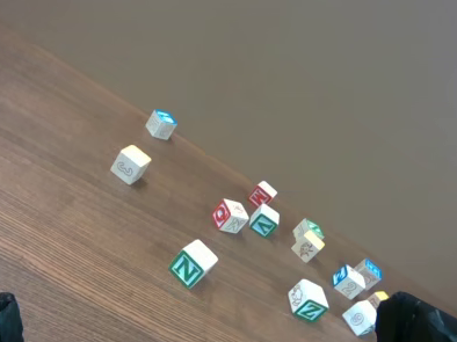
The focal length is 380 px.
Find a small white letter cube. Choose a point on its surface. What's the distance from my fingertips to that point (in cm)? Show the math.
Where the fingertips would meet: pixel (203, 312), depth ≈ 9.5 cm
Small white letter cube: pixel (131, 161), depth ≈ 42.1 cm
Ahead = object depth - fingertip depth = 42.1 - 9.5 = 32.6 cm
Right of the fingertips ≈ -8.3 cm
Down from the fingertips ≈ -5.4 cm
Distance = sqrt(ahead^2 + right^2 + down^2) = sqrt(32.6^2 + (-8.3)^2 + (-5.4)^2) = 34.1 cm
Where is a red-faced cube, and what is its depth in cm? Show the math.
Location: (230, 215)
Opposite edges: (219, 205), (241, 227)
Apparent size = sqrt((241 - 219)^2 + (227 - 205)^2) = 31 px
Actual size ≈ 3.9 cm
Distance = focal length * actual size / apparent size = 380 * 3.9 / 31 = 47.8 cm
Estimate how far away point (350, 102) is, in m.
0.574
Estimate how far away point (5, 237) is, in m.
0.285
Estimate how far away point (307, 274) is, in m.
0.508
